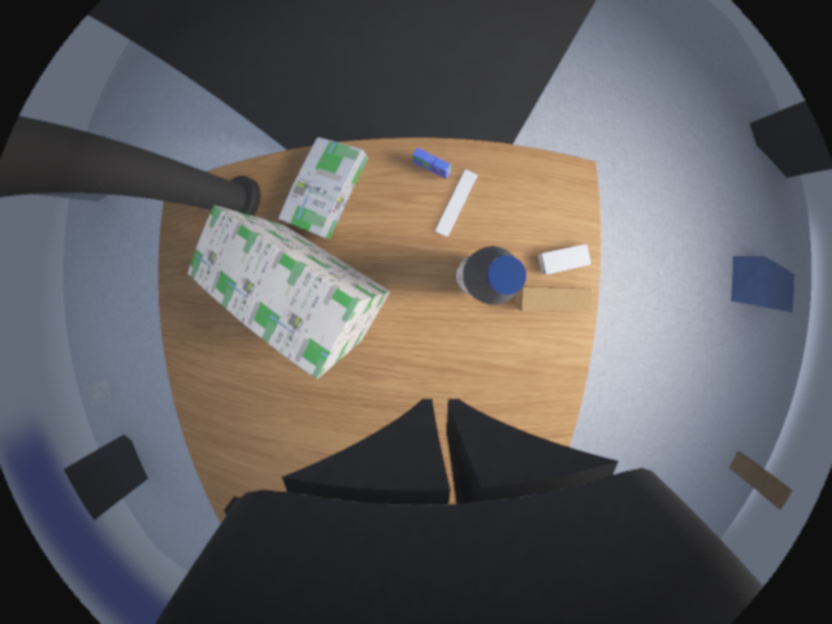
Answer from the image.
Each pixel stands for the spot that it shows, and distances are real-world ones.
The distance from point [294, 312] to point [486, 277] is 6.7 inches.
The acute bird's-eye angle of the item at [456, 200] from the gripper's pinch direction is 65 deg.
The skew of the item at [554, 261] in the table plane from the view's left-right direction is 14 deg.
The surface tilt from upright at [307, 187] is 90 deg.
